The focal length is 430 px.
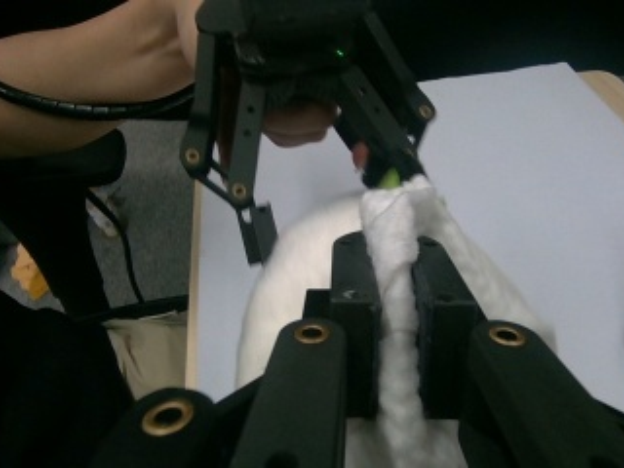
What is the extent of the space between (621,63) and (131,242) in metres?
1.60

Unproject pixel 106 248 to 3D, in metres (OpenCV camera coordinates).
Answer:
(-0.606, 0.043, 1.293)

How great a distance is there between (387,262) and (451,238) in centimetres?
3.3

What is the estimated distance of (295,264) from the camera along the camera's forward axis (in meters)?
0.12

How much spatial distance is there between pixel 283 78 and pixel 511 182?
34.1 centimetres

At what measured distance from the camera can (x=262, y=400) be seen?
0.186 ft

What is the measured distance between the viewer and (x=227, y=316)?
362 mm

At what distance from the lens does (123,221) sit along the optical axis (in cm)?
135.8

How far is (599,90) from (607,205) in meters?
0.25

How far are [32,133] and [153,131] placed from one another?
1378 mm

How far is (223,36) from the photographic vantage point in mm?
171

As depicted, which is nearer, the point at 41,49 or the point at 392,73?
the point at 392,73

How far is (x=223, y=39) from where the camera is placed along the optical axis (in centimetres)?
17.3

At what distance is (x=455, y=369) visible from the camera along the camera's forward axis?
76 mm

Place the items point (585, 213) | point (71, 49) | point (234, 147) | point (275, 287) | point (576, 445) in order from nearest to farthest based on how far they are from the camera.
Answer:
point (576, 445), point (275, 287), point (234, 147), point (71, 49), point (585, 213)

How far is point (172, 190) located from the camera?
143.0cm

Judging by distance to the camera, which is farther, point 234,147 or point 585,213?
point 585,213

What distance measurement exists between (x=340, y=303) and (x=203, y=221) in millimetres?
371

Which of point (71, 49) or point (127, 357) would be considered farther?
point (127, 357)

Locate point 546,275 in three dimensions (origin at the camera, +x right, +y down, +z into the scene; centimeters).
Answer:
(20.9, 3.7, 36.2)

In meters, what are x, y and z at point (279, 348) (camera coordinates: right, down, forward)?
(-0.005, 0.018, 0.067)

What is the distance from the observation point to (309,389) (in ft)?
0.19

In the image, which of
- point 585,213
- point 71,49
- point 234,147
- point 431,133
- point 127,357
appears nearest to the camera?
point 234,147
